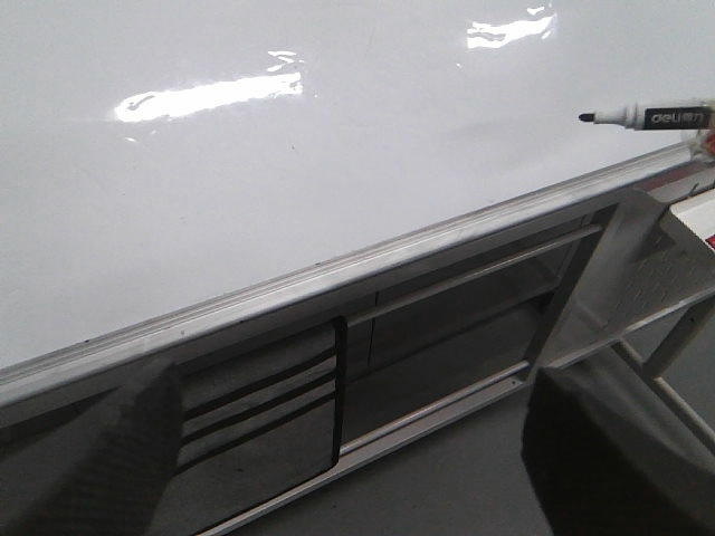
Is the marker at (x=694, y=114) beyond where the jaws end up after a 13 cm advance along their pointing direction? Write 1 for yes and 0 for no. 1
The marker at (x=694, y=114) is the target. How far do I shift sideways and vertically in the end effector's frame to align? Right by 164 mm; up by 37 mm.
